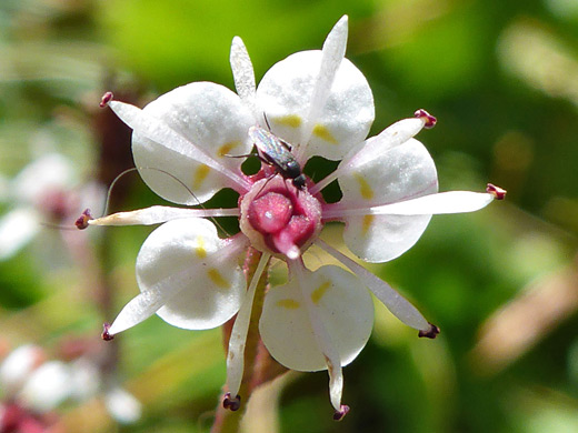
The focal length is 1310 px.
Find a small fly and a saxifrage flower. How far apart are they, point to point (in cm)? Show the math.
Small fly: at (278, 155), depth: about 3.5 cm
Saxifrage flower: at (278, 207), depth: about 3.5 cm
Offset across the image: about 0.1 cm
Depth offset = 3.5 - 3.5 = 0.0 cm
Distance = sqrt(offset across the image^2 + depth offset^2) = sqrt(0.1^2 + 0.0^2) = 0.1 cm
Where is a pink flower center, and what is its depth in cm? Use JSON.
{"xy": [280, 217], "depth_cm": 3.5}
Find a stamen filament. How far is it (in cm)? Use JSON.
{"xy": [160, 215], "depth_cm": 3.5}
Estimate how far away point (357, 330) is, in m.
0.035
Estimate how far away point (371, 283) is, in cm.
3.5
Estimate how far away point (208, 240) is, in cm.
3.5
